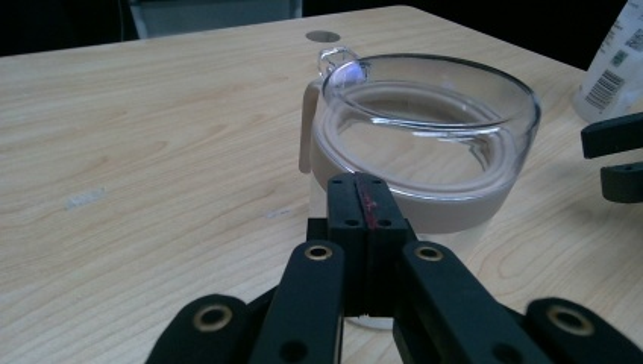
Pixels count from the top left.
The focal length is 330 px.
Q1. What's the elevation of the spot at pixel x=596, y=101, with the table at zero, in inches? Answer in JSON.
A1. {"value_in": 0.8}

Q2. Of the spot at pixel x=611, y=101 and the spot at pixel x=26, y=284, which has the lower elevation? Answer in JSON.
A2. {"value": "spot at pixel x=26, y=284"}

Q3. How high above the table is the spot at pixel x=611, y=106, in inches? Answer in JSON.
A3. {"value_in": 0.9}

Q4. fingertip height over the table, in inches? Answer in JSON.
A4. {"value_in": 3.2}

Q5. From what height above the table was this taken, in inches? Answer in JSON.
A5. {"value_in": 6.4}

